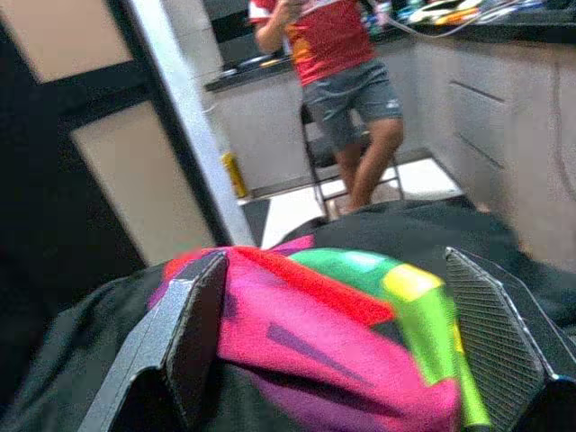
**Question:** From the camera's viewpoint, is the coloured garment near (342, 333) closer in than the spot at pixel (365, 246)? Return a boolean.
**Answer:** True

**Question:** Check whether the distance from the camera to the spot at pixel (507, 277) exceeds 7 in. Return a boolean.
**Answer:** False

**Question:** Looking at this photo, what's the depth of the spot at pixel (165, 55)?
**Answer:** About 0.932 m.

